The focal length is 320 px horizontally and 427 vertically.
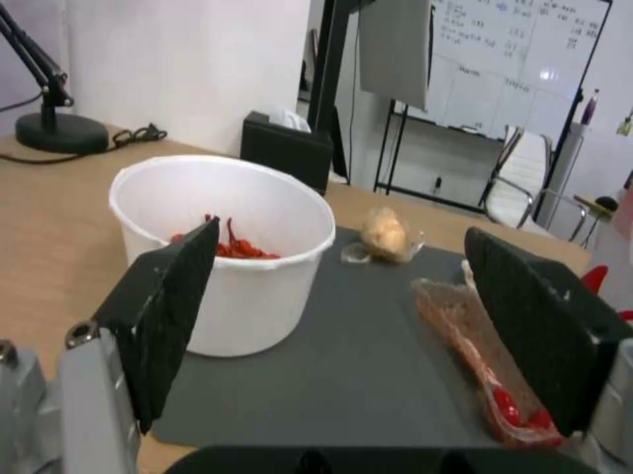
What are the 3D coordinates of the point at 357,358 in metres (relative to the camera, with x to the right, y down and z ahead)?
(0.045, 0.099, 0.347)

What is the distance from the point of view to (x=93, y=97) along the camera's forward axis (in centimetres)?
77.7

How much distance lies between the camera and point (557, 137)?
3073 mm

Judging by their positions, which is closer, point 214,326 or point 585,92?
point 214,326

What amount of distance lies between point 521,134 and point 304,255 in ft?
9.04

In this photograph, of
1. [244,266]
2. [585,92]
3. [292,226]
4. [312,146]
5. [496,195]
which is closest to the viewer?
[244,266]

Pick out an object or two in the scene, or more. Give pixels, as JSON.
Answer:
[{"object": "white bowl", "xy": [224, 251]}]

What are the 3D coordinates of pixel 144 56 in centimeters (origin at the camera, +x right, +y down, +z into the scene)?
(-40.7, -32.2, 75.4)

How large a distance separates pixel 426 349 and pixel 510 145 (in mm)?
2544

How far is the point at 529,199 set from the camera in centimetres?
218.3

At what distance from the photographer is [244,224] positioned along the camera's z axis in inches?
17.74

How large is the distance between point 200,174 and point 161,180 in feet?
0.18

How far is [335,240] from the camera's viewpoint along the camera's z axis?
1.842 feet

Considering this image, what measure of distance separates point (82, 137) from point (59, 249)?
1.019ft

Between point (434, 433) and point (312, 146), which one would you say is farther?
point (312, 146)

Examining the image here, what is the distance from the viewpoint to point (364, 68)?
2.03 m

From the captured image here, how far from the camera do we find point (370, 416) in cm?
29.3

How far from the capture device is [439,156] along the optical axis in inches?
125.91
